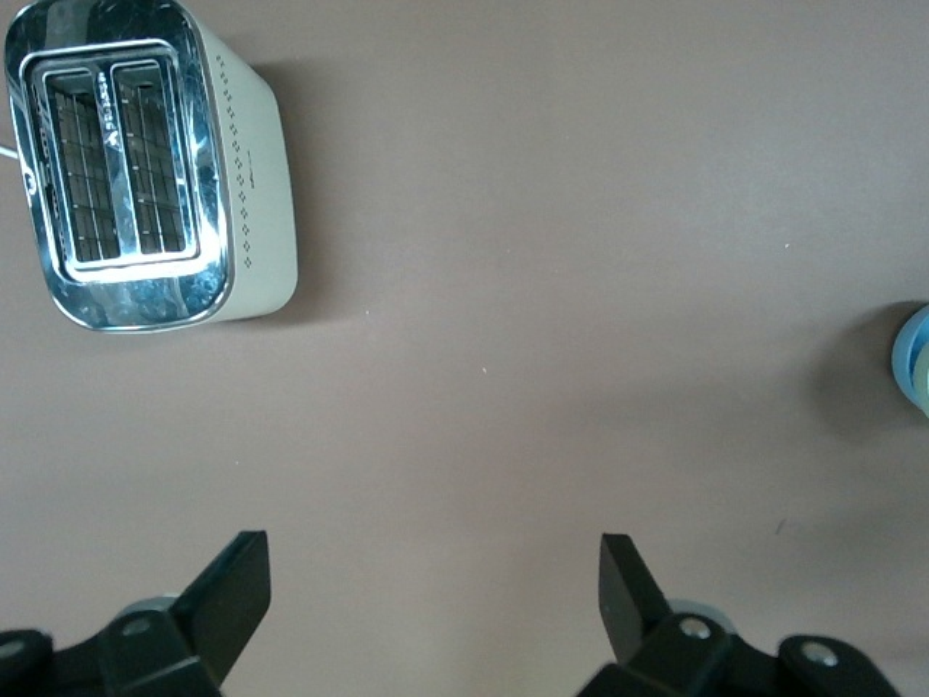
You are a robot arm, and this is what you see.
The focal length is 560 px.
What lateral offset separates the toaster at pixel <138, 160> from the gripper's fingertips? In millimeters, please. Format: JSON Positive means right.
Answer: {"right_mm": -253}
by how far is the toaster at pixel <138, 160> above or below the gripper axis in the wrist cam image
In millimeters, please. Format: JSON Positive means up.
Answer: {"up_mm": 191}
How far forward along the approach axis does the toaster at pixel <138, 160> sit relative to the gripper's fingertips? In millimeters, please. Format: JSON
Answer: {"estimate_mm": 297}
